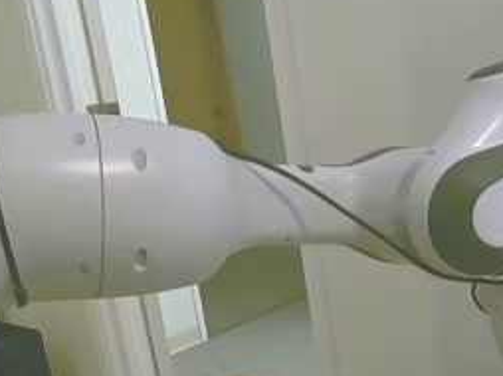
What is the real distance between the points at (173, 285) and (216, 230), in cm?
4.3
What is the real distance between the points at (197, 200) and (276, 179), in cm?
14.7
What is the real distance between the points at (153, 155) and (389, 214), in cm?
20.0
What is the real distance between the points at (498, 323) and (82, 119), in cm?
39.0
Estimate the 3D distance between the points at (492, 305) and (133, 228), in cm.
34.9
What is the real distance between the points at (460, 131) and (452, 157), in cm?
2.5
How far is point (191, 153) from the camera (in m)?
0.44
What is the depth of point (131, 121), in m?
0.44
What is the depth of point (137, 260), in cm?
43.1
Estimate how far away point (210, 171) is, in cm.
45.1
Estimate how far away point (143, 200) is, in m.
0.42
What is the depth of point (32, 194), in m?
0.40
